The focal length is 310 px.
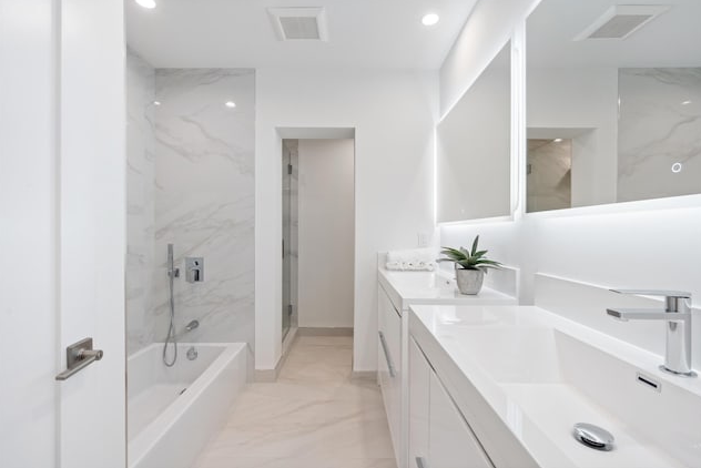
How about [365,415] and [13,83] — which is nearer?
[13,83]

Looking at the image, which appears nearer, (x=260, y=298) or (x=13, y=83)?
(x=13, y=83)

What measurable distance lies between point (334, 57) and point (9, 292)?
7.67ft

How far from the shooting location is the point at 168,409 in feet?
5.16

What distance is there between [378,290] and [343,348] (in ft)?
3.70

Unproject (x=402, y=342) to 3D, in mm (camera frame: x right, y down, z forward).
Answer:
(231, 485, 1384)

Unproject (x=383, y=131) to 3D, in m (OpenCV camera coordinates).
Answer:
(0.27, -0.84, 2.54)

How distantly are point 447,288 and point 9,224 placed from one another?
1617 millimetres

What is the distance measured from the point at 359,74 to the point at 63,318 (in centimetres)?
246

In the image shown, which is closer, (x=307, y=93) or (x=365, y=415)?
(x=365, y=415)

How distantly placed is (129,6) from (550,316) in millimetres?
2753

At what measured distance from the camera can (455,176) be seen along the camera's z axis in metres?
2.14

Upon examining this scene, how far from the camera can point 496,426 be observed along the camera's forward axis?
51 cm

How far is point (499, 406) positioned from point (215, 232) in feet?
8.05

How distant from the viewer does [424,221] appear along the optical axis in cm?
257

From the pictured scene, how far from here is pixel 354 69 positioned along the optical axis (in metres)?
2.53

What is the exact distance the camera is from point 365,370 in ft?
8.28

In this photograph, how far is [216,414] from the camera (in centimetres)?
190

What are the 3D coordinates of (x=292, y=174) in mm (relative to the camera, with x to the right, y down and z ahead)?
(-644, -655, 3413)

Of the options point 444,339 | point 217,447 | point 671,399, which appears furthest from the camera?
point 217,447

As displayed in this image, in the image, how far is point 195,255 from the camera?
8.33 ft

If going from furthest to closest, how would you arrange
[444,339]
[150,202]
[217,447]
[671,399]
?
[150,202], [217,447], [444,339], [671,399]

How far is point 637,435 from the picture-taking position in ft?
2.04
